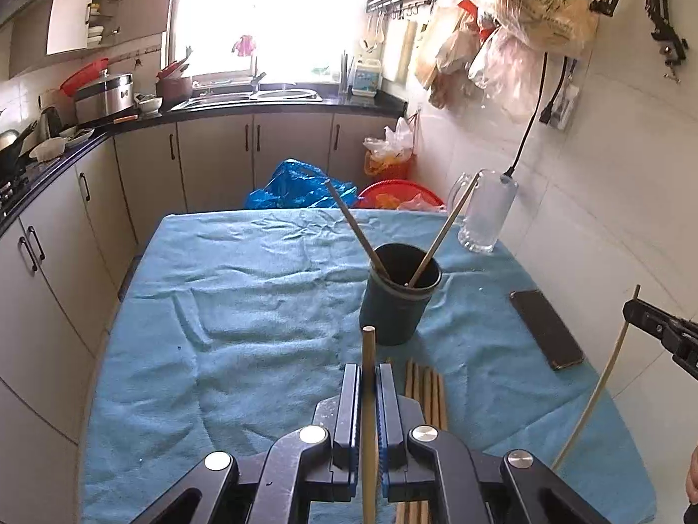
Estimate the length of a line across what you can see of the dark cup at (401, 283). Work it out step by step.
True span ≈ 12.6 cm
Edge pixels: (382, 345), (414, 246)
Apparent span = √((414 - 382)² + (345 - 246)²) = 104 px
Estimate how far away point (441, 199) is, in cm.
99.8
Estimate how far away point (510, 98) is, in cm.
58.7
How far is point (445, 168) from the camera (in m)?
1.052
